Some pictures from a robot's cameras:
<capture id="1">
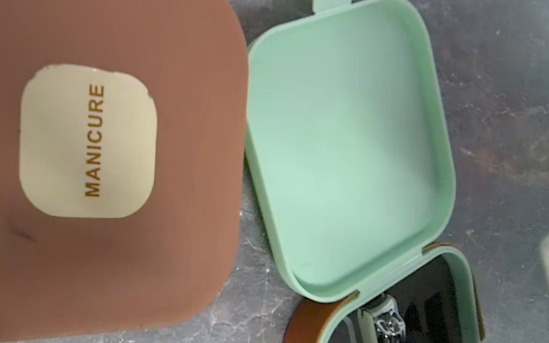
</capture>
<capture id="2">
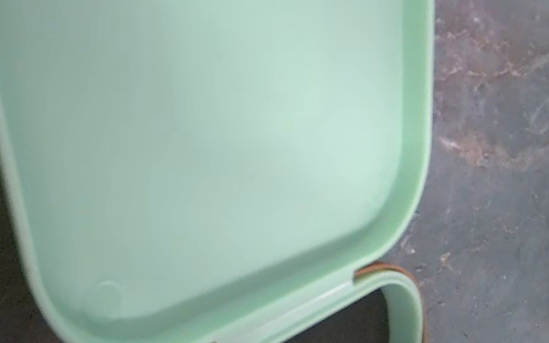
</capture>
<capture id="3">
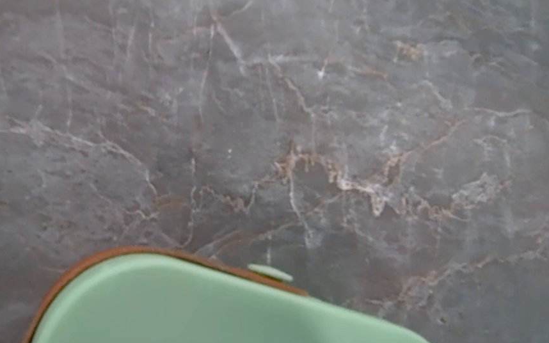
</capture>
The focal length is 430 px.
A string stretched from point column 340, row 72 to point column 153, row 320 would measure 4 in.
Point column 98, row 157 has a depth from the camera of 4 in.
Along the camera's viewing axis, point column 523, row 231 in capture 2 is 9 in out.
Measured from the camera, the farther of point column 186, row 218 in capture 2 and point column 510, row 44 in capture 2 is point column 510, row 44 in capture 2.
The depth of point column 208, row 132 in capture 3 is 5 in.
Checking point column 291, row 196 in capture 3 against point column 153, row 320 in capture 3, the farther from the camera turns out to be point column 291, row 196 in capture 3.
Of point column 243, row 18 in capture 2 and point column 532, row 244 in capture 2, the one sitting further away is point column 532, row 244 in capture 2.
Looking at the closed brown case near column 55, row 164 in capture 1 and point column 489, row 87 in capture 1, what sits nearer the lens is the closed brown case near column 55, row 164 in capture 1.
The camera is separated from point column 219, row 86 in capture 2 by 3 in.
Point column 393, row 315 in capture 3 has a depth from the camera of 6 in.
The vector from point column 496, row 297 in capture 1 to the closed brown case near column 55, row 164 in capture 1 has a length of 11 in.
